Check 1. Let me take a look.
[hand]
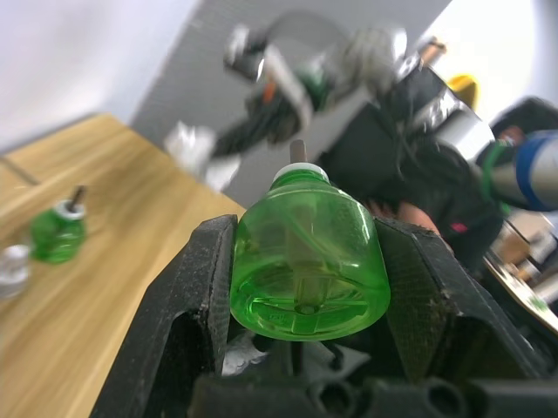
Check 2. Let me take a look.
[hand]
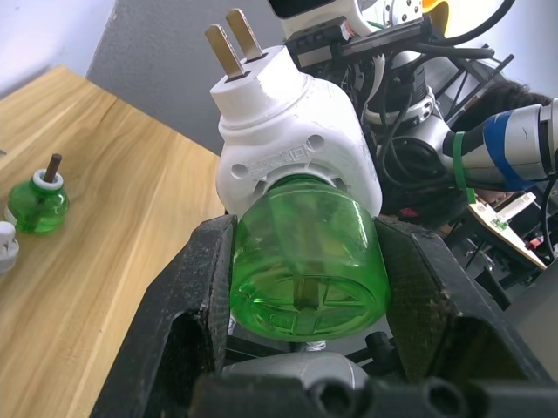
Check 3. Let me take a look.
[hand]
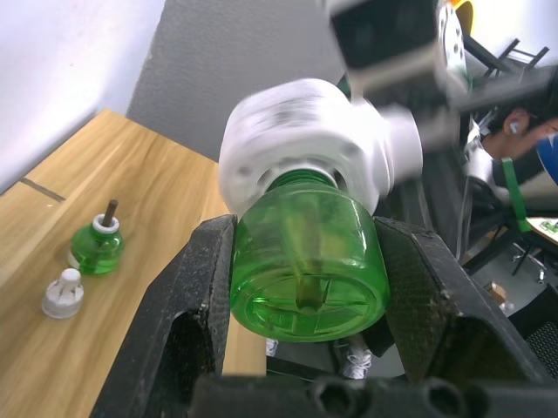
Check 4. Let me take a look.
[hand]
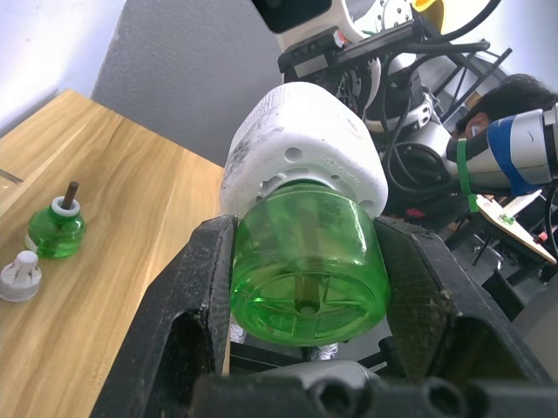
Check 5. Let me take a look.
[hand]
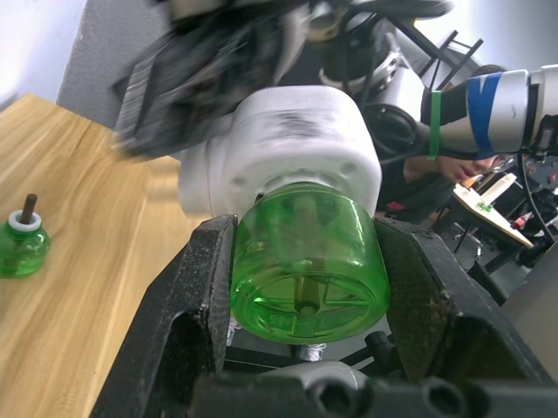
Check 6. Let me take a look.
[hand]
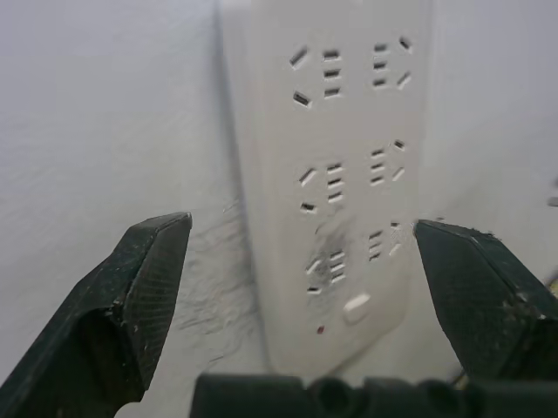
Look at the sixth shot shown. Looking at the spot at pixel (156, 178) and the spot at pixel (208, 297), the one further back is the spot at pixel (208, 297).
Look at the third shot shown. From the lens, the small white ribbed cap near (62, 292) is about 203 mm away.
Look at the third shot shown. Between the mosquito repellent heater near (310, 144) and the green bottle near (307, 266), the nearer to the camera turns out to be the green bottle.
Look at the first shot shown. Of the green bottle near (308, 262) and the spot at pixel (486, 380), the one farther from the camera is the green bottle near (308, 262).
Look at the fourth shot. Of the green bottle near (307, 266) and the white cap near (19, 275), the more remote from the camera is the white cap.
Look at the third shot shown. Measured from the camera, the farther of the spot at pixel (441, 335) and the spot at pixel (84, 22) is the spot at pixel (84, 22).
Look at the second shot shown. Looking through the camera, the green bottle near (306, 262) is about 80 mm away.
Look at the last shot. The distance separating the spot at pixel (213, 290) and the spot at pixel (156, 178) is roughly 56 mm.
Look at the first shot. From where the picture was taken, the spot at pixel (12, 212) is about 338 mm away.
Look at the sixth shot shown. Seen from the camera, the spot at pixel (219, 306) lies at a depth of 155 mm.
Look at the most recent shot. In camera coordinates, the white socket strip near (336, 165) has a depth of 140 mm.
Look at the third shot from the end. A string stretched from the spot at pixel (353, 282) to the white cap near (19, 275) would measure 206 mm.
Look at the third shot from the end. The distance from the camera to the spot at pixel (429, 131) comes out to 343 mm.
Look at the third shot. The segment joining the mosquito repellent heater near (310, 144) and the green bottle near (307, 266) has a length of 49 mm.
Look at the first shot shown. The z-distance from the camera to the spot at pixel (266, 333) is 103 mm.
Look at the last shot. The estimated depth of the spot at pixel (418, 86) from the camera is 148 mm.
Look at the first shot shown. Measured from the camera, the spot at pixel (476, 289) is 65 mm away.
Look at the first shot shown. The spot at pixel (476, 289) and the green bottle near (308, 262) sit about 35 mm from each other.
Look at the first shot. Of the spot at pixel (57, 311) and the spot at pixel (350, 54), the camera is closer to the spot at pixel (57, 311).
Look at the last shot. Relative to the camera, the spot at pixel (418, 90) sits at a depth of 149 mm.
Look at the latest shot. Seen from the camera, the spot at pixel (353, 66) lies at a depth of 127 mm.
